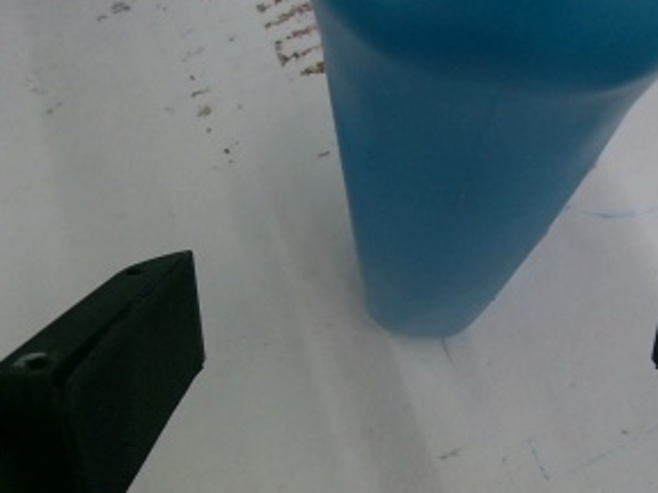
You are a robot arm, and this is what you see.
How far away from the viewer does the surface at (512, 462) sit? Roughly is fine. Spell it out.
Seven inches
How far away from the viewer does the surface at (122, 14) sit? Roughly is fine. Spell it out.
Ten inches
How far away from the viewer does the surface at (569, 464) sit? Roughly is fine. Spell it out.
Six inches
How far away from the viewer does the surface at (617, 274) sit? Roughly is fine. Spell it out.
Seven inches
How far away from the viewer does the surface at (633, 294) sit? Roughly is fine. Spell it out.
Seven inches
How far away from the viewer does the surface at (340, 379) sit? Roughly is fine. Spell it out.
Seven inches
Guess how far the surface at (356, 439) is from the lens. Roughly is fine. Spell it out.
Seven inches
Measure the straight-line distance from the surface at (569, 464) to the surface at (633, 294). Roughly is fine. Spell it out.
Three inches
